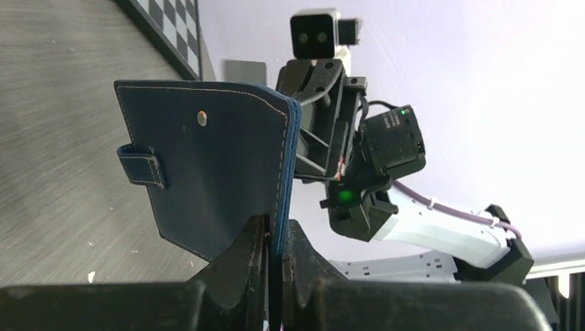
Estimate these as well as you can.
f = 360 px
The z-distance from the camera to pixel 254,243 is 109 millimeters.
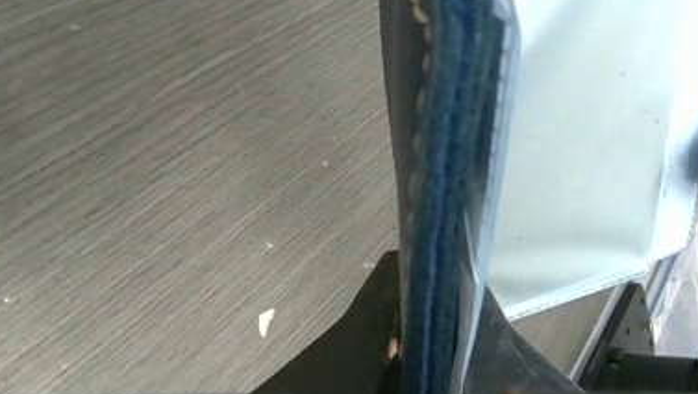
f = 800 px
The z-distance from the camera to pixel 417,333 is 71 millimeters.
